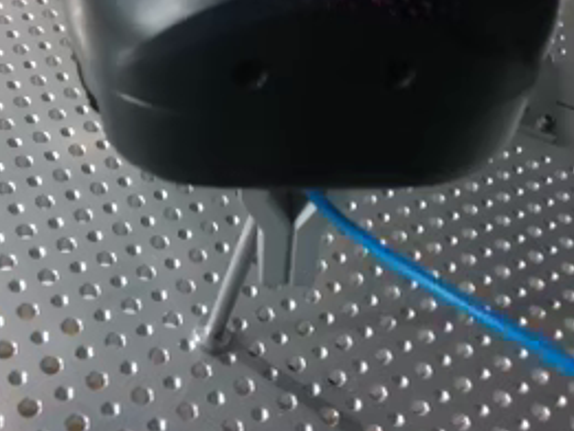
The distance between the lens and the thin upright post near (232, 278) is 26.7 cm.
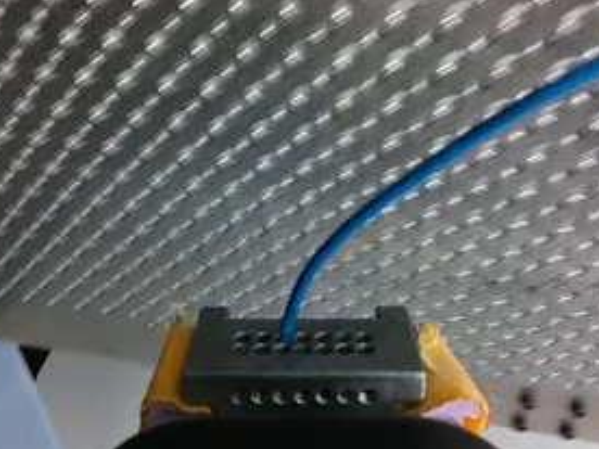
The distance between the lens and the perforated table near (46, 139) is 33.3 cm.
